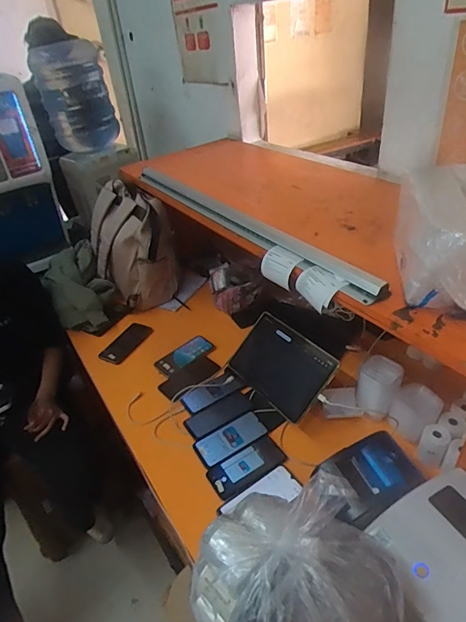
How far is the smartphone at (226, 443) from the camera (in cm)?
93.8
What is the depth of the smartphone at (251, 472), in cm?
88.2
